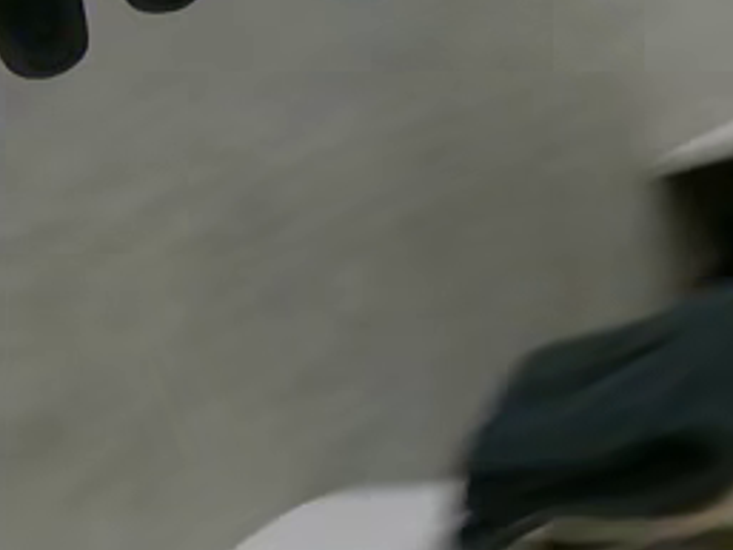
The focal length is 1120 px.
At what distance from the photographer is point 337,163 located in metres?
1.158

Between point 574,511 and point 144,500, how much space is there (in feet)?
1.303

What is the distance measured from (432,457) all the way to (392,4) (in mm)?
504

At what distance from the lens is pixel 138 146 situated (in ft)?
3.116

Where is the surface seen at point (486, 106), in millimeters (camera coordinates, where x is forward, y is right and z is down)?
(1411, 148, -204)

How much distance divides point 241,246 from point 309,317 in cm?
10.6

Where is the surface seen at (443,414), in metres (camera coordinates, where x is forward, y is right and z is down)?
(1.232, 0.085, 0.156)

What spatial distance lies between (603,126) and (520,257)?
348 mm

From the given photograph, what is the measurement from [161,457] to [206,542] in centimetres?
8.6

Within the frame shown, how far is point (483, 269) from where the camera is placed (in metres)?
1.345

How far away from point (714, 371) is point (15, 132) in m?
0.542

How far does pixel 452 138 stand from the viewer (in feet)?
4.376

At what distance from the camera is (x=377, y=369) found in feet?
3.783

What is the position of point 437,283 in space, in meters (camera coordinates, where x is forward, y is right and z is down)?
(1.264, 0.080, 0.012)

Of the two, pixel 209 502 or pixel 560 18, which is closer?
pixel 209 502

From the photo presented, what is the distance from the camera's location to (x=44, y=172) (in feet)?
2.852

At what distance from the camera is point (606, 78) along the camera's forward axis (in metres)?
1.696

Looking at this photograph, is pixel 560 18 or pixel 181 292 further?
pixel 560 18

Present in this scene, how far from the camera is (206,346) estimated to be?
0.970 m

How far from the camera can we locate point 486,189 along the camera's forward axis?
1380mm

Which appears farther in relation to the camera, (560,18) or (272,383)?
(560,18)
